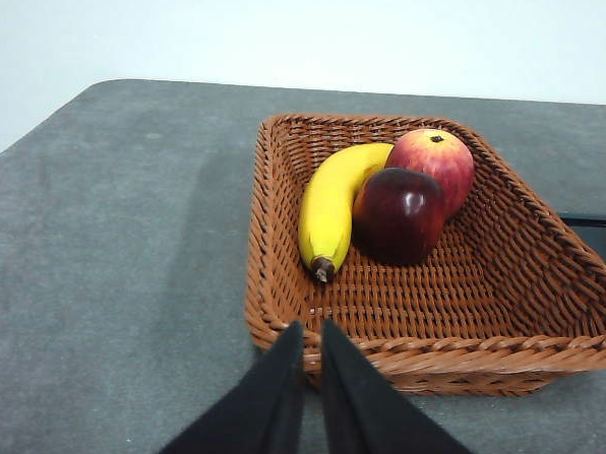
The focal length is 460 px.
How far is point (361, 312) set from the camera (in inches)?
11.40

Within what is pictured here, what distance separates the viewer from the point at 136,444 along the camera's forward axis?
0.736 feet

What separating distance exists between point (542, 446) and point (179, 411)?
18.4cm

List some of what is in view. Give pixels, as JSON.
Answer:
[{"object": "wicker basket", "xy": [286, 315]}]

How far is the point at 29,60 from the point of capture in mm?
691

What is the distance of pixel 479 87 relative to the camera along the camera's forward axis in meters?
0.730

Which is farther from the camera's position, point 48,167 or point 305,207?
point 48,167

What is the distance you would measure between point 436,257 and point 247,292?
0.565 ft

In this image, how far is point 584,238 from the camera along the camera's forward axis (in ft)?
1.290

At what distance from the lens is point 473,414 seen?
244 mm

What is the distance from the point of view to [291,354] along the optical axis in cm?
10.1

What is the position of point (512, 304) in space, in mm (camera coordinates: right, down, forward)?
(134, 49, 293)

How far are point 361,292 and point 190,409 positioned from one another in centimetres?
12.9

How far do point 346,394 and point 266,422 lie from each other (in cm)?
1.6

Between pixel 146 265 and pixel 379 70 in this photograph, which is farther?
pixel 379 70

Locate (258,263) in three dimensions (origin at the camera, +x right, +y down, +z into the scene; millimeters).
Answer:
(-23, 19, 241)

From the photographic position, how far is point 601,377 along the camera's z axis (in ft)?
0.882

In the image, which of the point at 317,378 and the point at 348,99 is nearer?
the point at 317,378
